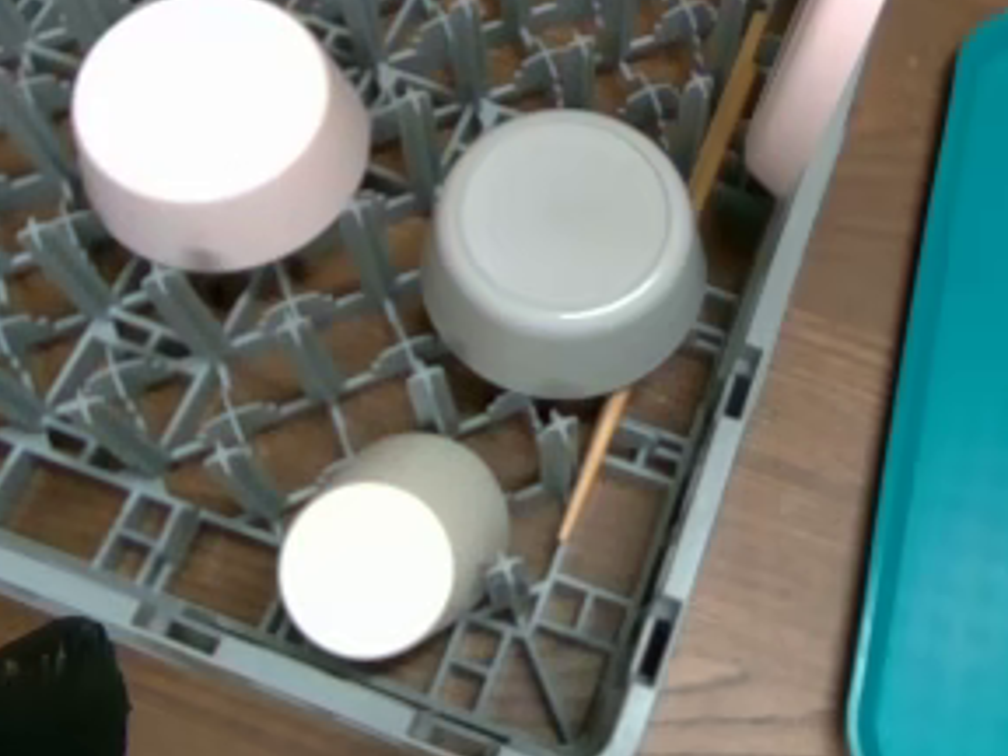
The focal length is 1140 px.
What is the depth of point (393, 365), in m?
0.485
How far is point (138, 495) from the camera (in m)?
0.458
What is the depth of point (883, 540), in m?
0.483
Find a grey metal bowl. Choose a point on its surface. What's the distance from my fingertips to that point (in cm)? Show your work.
Where the fingertips would meet: pixel (663, 687), depth ≈ 9.5 cm
Grey metal bowl: pixel (568, 257), depth ≈ 42.8 cm
Ahead = object depth - fingertip depth = 42.8 - 9.5 = 33.3 cm
Right of the fingertips ≈ -3.9 cm
Down from the fingertips ≈ -4.4 cm
Straight-line distance = √(ahead² + right² + down²) = √(33.3² + (-3.9)² + (-4.4)²) = 33.8 cm
